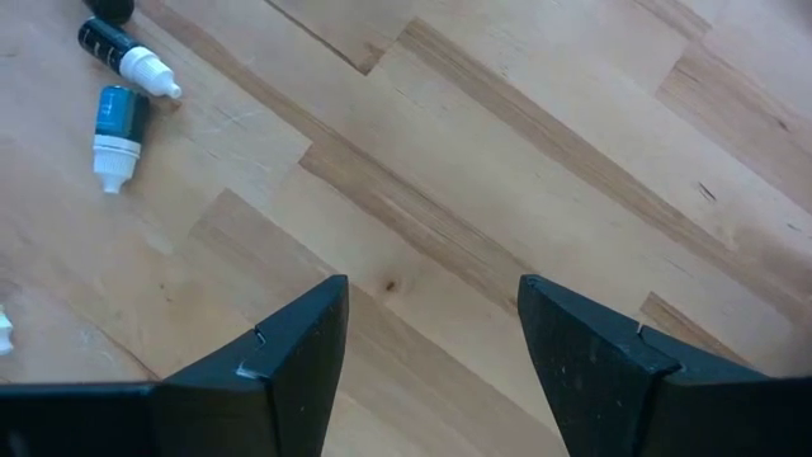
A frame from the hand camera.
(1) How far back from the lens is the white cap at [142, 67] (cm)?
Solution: Roughly 18.9 centimeters
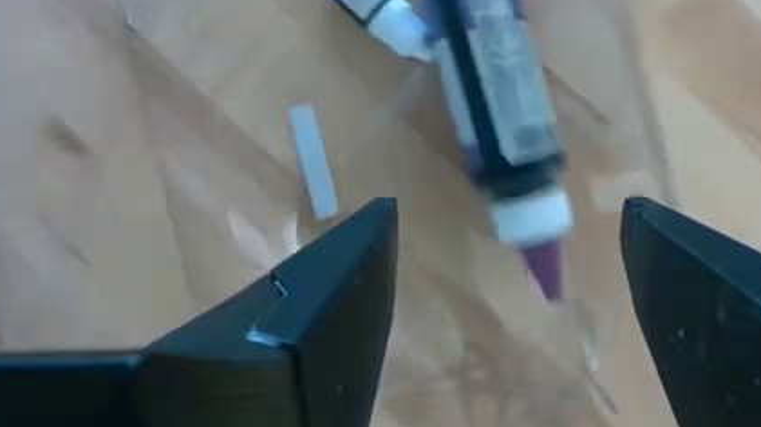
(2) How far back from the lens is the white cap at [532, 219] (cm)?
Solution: Roughly 19.8 centimeters
